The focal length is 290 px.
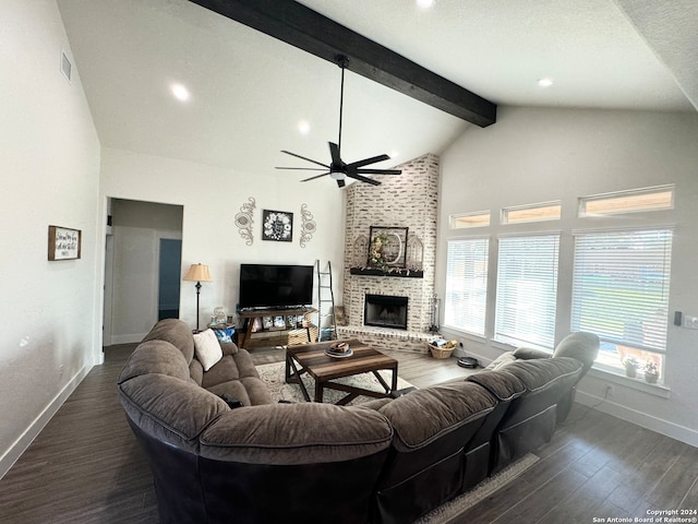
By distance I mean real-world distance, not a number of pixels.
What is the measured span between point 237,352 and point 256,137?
3.13 m

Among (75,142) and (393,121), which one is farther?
(393,121)

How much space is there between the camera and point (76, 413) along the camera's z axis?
2865 millimetres

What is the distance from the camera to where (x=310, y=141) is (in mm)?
4590

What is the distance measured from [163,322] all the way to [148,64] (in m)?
2.77

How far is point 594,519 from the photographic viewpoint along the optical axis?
1.85 meters

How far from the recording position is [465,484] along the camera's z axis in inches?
75.7

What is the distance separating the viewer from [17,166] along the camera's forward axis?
7.00 ft

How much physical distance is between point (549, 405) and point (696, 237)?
218 centimetres

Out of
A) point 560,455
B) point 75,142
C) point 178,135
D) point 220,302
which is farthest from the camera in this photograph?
point 220,302

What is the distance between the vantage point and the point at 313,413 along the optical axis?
1.34 meters

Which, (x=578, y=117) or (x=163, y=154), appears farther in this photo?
(x=163, y=154)

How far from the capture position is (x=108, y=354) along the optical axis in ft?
14.9

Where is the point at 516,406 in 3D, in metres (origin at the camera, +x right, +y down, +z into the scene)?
(1.13, 0.98, 1.96)

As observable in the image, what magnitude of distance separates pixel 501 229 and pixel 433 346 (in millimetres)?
2184

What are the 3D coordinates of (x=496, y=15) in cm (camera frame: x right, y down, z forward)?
(117, -195, 230)

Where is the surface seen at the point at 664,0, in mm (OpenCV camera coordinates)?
(1353, -1119, 1243)

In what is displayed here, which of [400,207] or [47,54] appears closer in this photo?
[47,54]

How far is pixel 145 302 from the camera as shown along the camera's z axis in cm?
518

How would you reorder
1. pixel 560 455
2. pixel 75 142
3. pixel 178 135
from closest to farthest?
pixel 560 455 → pixel 75 142 → pixel 178 135

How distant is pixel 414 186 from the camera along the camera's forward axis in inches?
221

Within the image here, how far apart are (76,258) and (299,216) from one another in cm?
339

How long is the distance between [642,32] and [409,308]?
4608 mm
